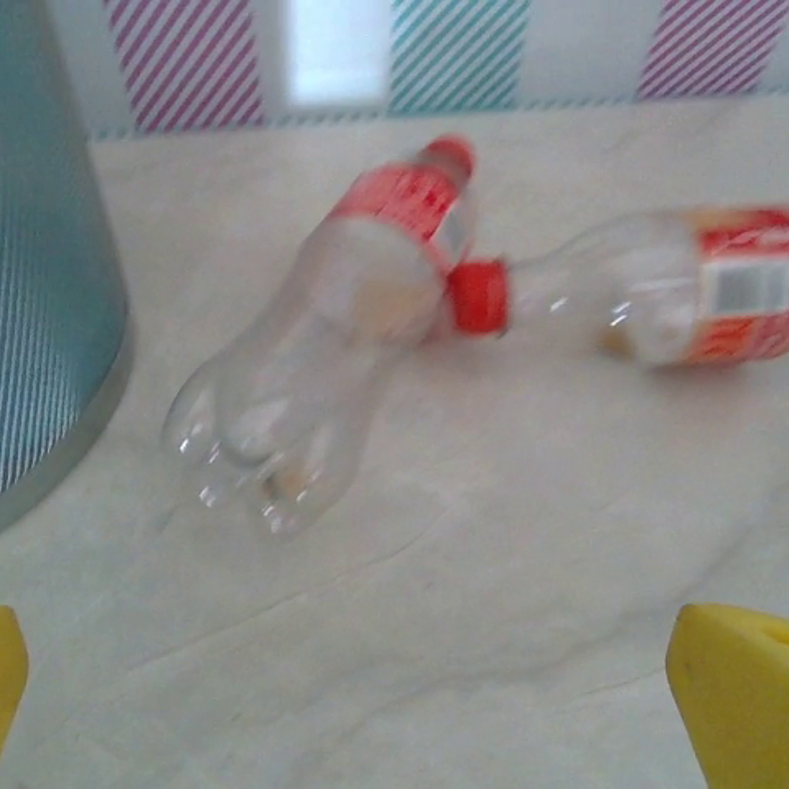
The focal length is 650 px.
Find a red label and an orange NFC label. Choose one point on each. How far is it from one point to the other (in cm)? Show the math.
Red label: pixel (413, 198), depth ~ 26.4 cm
Orange NFC label: pixel (761, 253), depth ~ 23.0 cm
Gap across the image ~ 12.6 cm
Depth gap = 26.4 - 23.0 = 3.4 cm
Distance = sqrt(gap across the image**2 + depth gap**2) = sqrt(12.6**2 + 3.4**2) = 13.1 cm
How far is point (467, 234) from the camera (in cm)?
28.3
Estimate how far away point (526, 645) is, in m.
0.202
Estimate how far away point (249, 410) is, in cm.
19.7
